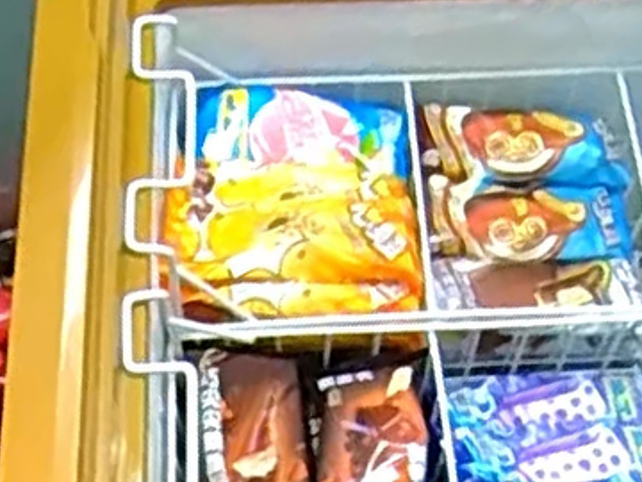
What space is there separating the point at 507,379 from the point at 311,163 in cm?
22.0

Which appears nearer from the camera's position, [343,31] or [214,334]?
[214,334]

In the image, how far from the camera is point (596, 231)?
882mm

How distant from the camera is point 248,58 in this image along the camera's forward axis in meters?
0.863

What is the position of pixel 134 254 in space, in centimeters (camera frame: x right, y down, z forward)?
(-11.6, 0.8, 70.4)

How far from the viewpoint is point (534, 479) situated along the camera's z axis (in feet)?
2.538

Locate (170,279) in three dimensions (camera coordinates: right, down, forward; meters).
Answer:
(-0.100, 0.025, 0.749)

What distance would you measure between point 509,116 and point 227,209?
0.245 meters

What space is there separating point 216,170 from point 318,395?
18.5 centimetres

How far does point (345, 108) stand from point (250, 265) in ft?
0.604

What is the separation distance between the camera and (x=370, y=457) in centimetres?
74.7

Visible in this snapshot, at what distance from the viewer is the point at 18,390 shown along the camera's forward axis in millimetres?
660

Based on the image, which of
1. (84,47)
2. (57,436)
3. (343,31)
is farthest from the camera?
(343,31)

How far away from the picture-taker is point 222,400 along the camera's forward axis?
75.6 centimetres

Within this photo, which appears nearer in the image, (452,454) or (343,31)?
(452,454)

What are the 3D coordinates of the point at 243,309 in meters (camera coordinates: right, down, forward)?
(-0.054, 0.047, 0.780)

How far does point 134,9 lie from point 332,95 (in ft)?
0.584

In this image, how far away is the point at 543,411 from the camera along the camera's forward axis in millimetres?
826

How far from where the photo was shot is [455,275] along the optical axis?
843mm

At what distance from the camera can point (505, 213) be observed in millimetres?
876

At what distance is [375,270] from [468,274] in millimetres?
85

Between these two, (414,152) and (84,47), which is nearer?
(84,47)

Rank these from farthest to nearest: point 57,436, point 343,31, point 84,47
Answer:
point 343,31 → point 84,47 → point 57,436
